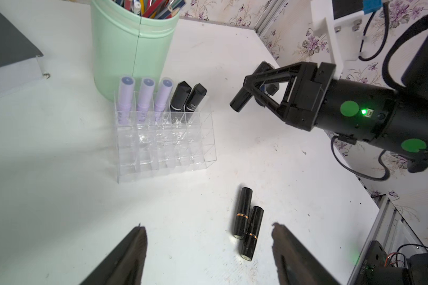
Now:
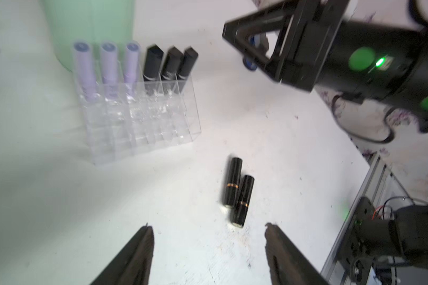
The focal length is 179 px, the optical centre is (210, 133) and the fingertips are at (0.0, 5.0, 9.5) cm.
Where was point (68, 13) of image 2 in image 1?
[117, 53]
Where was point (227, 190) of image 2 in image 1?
[237, 220]
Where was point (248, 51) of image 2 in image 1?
[263, 97]
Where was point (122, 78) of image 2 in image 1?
[153, 107]
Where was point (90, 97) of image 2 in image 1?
[123, 121]
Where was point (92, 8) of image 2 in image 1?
[138, 50]
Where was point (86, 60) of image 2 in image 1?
[128, 91]
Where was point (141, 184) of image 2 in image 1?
[156, 205]
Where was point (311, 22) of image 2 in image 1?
[309, 81]
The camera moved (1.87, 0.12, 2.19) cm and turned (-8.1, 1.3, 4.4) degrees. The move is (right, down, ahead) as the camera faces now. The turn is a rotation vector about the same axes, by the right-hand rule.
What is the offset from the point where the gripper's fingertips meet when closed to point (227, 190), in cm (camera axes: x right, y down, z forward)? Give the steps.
Match in image 1: (237, 220)
Lens distortion: small
Without the rotation = (237, 220) rotated by (8.1, -1.3, -4.4) degrees = (237, 188)
Disparity in x = 237 - 227 = 10 px
Pixels from centre = 237 - 210 = 27 px
Depth = (focal length * move right - pixels from centre * move ahead) / disparity = (179 * 1.87 - 27 * 2.19) / 10 = (334.73 - 59.13) / 10 = 275.6 / 10 = 27.6 cm
Right of the camera ~ 2.6 cm
Down from the camera ~ 8.4 cm
Offset = (right, down, depth) - fingertips = (2.6, 8.4, 27.6) - (0.0, 5.0, 9.5) = (2.6, 3.4, 18.1) cm
Between the fingers? no
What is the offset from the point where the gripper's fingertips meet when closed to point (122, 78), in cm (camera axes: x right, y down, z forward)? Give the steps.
Match in image 1: (153, 107)
Lens distortion: small
Without the rotation = (153, 107) rotated by (8.1, -1.3, -4.4) degrees = (144, 85)
Disparity in x = 144 - 122 = 22 px
Pixels from centre = 144 - 210 = -66 px
Depth = (focal length * move right - pixels from centre * move ahead) / disparity = (179 * 1.87 - (-66) * 2.19) / 22 = (334.73 - (-144.54)) / 22 = 479.27 / 22 = 21.8 cm
Right of the camera ~ -10.8 cm
Down from the camera ~ -6.3 cm
Offset = (right, down, depth) - fingertips = (-10.8, -6.3, 21.8) - (0.0, 5.0, 9.5) = (-10.8, -11.3, 12.3) cm
Between the fingers? no
